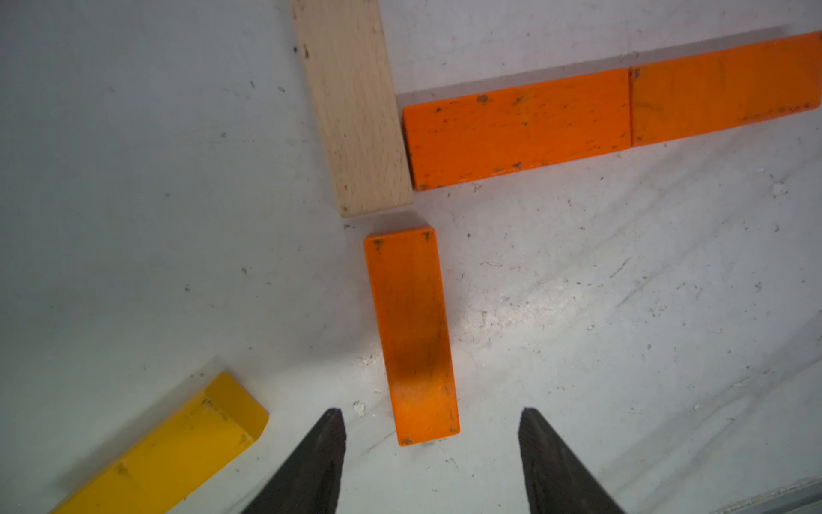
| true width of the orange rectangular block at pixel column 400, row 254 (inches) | 1.1 |
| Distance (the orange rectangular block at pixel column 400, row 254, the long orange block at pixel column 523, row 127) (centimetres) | 6.5 |
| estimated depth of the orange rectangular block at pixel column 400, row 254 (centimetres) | 11.3 |
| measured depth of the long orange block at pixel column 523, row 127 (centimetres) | 11.0 |
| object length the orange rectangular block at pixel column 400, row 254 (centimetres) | 8.9 |
